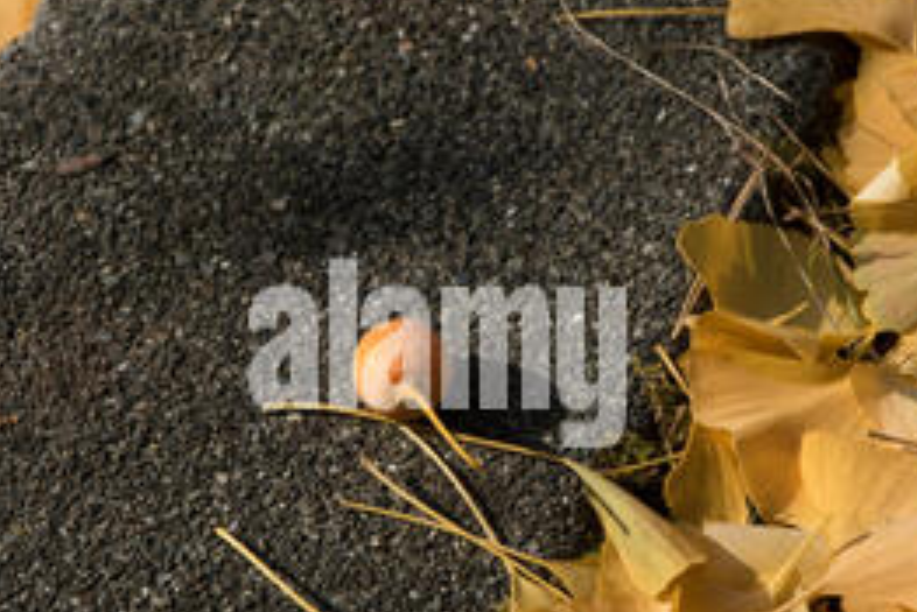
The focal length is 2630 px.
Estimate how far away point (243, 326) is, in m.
0.684
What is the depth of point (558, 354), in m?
0.677
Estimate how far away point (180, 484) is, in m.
0.665
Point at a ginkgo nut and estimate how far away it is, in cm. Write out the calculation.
Position in the image: (400, 368)
Edges: (393, 414), (404, 319)
Apparent size = sqrt((404 - 393)^2 + (414 - 319)^2) = 96 px
Real size ≈ 2.4 cm
Depth = focal length * real size / apparent size = 2630 * 2.4 / 96 = 65.8 cm
